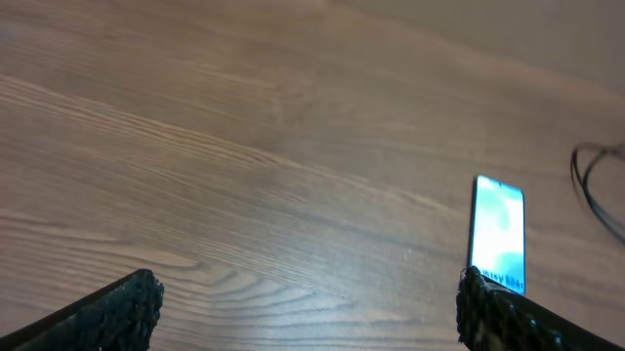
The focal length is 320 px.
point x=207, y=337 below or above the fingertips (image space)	below
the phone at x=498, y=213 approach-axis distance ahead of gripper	31cm
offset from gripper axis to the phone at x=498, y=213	26cm to the right; 17cm down
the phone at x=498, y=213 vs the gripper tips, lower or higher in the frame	higher
